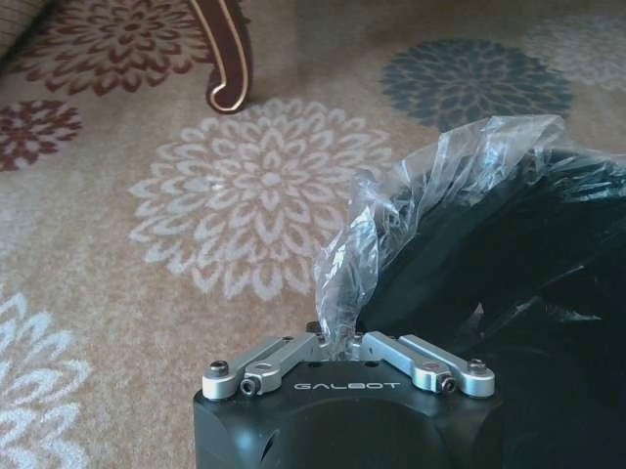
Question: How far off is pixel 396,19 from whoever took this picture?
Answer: 95.2 cm

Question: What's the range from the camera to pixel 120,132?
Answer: 71.2 cm

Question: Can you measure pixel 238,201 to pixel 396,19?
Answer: 68.4 cm

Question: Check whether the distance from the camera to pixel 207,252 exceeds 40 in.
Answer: nope

